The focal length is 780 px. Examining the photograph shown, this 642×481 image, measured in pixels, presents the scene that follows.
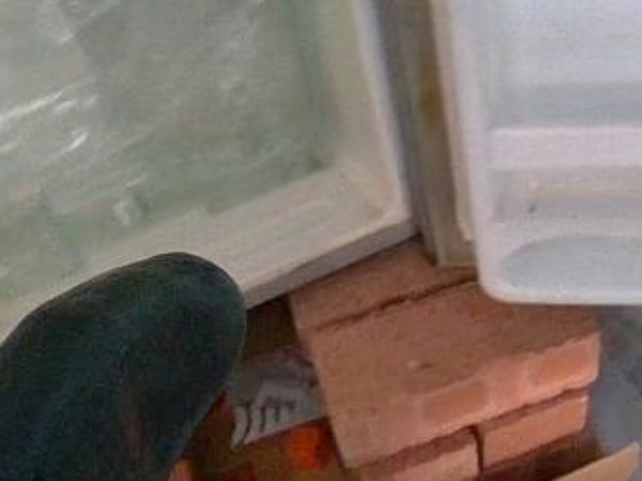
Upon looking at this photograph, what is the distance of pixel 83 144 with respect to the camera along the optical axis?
57.8cm

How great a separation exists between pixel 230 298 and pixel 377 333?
483mm

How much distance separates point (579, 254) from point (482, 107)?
107mm

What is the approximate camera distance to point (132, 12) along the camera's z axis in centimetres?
52.7

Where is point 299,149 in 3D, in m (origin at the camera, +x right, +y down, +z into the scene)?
(-0.017, -0.074, 0.641)

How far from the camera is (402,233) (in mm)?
606

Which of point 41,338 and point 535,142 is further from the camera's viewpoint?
point 535,142

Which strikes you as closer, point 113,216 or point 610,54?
point 610,54

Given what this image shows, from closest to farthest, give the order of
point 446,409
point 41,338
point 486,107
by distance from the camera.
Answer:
point 41,338 → point 486,107 → point 446,409

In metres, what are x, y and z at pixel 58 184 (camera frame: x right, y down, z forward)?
(-0.191, -0.041, 0.591)

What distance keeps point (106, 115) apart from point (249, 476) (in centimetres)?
35.8

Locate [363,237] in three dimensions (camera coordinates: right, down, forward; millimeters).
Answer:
(33, -2, 599)

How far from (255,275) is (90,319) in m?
0.51

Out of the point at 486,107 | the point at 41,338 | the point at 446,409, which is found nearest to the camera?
the point at 41,338

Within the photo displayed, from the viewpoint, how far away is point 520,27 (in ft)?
1.37

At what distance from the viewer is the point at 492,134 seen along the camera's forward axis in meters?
0.39

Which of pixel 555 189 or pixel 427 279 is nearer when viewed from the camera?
pixel 555 189

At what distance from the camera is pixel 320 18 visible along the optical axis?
546mm

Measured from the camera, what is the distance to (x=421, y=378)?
21.49 inches

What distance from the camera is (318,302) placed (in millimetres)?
613

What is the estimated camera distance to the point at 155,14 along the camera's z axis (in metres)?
0.53

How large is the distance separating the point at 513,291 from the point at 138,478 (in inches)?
15.60

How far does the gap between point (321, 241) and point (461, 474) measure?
0.21 meters
